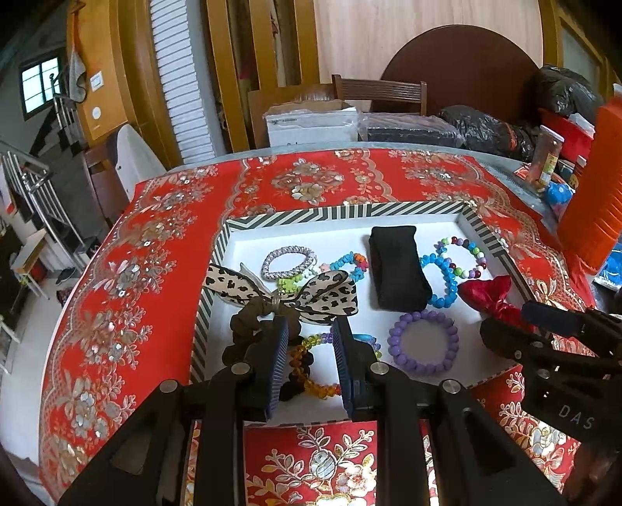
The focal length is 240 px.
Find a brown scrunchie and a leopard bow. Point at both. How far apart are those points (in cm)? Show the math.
Brown scrunchie: pixel (247, 327), depth: about 18.2 cm
Leopard bow: pixel (329, 296), depth: about 20.7 cm
Gap across the image: about 7.1 cm
Depth gap = 20.7 - 18.2 = 2.5 cm
Total distance = sqrt(gap across the image^2 + depth gap^2) = sqrt(7.1^2 + 2.5^2) = 7.5 cm
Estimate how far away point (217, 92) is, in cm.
89.3
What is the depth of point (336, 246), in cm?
28.3
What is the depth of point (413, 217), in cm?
29.5
